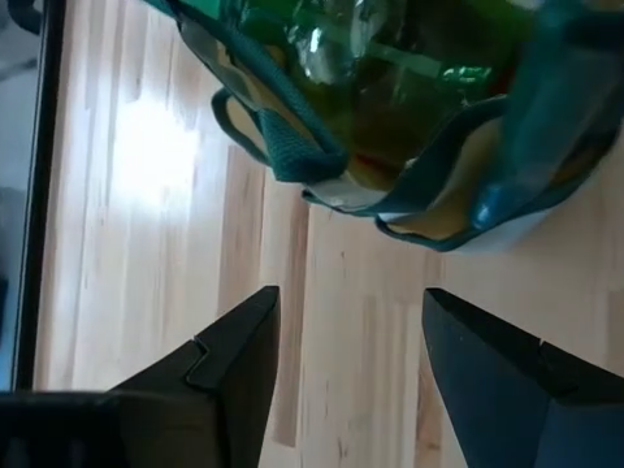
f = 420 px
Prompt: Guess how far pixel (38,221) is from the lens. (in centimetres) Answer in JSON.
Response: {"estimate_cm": 53.9}

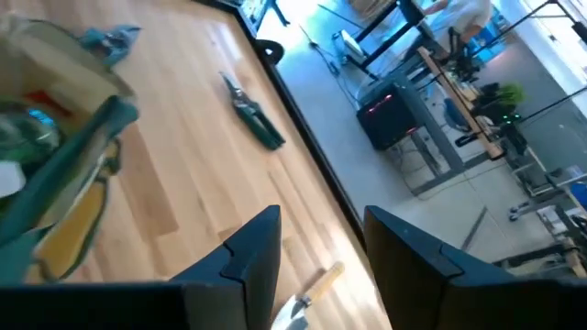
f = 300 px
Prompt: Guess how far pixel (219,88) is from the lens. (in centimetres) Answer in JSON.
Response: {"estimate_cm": 52.2}

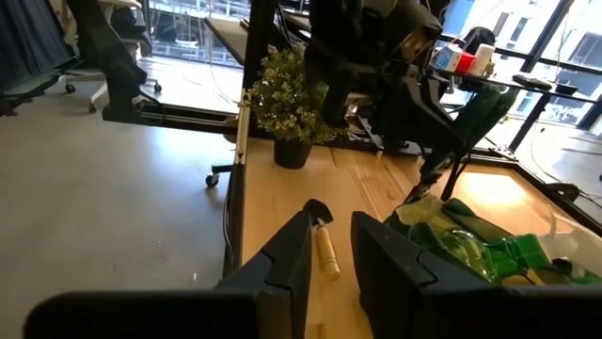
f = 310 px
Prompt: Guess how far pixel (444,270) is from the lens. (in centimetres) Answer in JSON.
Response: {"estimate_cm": 6.4}

